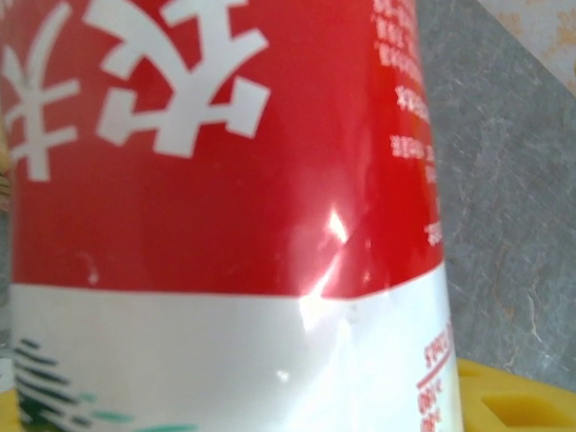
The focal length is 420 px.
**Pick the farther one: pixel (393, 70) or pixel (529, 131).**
Pixel (529, 131).

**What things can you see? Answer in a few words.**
A printed container, a grey surface, and yellow parts at the bottom edge.

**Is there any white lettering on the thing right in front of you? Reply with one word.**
Yes

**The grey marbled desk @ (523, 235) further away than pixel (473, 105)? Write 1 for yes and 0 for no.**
0

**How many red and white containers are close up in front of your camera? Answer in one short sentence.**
There is one red and white container.

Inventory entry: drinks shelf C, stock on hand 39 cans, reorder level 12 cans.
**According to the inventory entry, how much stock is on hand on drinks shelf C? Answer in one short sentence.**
There are 39 cans on hand.

